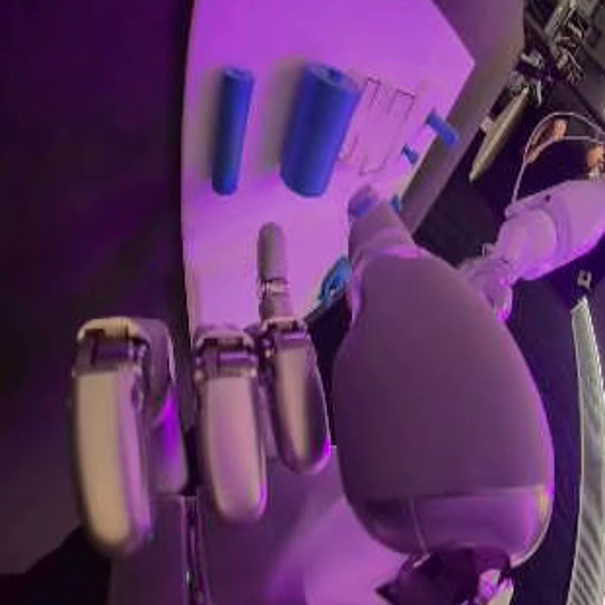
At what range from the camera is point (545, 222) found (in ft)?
0.973

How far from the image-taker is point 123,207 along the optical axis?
0.105m

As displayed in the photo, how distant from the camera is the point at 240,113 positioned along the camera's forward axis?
0.329 feet

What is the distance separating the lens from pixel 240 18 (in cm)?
8.4

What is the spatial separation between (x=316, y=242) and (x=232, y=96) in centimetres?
20.1

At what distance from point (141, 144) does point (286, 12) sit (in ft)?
0.267

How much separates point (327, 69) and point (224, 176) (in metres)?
0.073

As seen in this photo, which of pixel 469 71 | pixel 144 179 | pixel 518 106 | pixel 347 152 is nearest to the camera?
pixel 144 179

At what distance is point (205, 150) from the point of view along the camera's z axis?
0.119m

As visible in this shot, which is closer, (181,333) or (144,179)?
(144,179)

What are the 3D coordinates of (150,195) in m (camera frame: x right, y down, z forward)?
(-0.075, -0.041, 0.114)

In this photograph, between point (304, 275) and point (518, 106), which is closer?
point (304, 275)

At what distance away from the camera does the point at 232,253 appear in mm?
192

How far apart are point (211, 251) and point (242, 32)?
11.1 cm

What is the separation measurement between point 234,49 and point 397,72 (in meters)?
0.153

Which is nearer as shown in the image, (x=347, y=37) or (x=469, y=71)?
(x=347, y=37)

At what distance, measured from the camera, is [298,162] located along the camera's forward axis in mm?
142

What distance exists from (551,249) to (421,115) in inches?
11.37

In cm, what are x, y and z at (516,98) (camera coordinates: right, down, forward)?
(129.4, -102.5, 107.6)

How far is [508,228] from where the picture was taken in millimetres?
337

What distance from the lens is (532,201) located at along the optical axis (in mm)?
320

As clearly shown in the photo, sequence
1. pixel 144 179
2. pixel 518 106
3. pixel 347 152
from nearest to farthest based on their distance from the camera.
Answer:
pixel 144 179
pixel 347 152
pixel 518 106

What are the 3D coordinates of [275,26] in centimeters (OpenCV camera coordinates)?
(-1.5, -10.2, 9.6)
